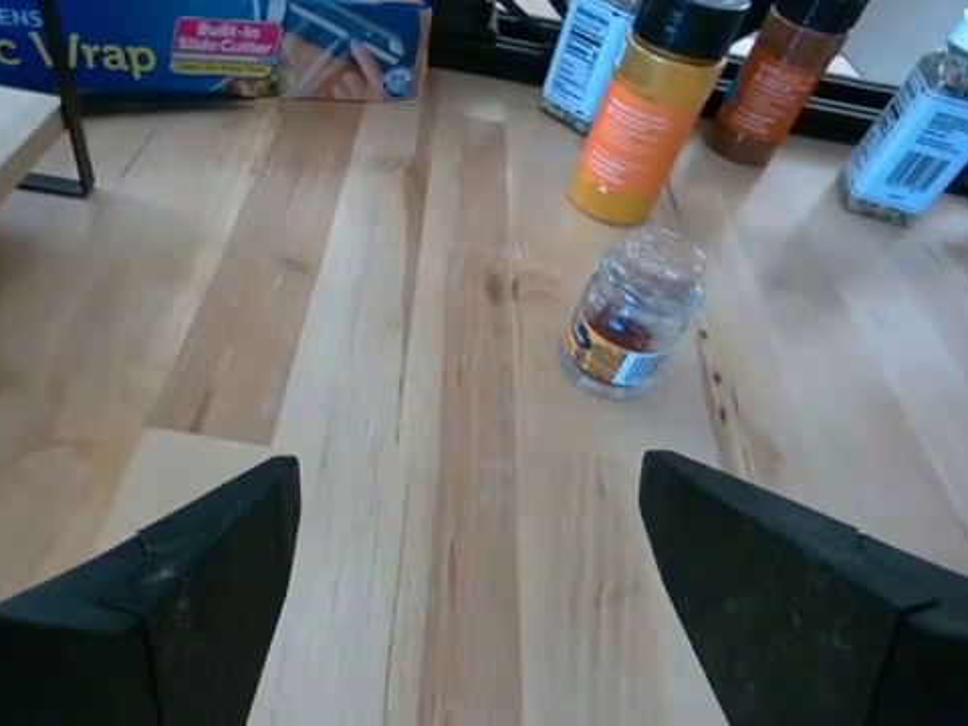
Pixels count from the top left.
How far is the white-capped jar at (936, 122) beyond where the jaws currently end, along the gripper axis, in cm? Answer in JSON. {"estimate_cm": 27.6}
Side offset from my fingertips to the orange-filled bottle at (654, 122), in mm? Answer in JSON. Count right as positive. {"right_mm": 108}
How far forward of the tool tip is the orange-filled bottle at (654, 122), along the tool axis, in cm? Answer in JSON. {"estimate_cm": 23.5}
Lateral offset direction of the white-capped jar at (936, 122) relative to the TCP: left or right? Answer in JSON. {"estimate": "right"}
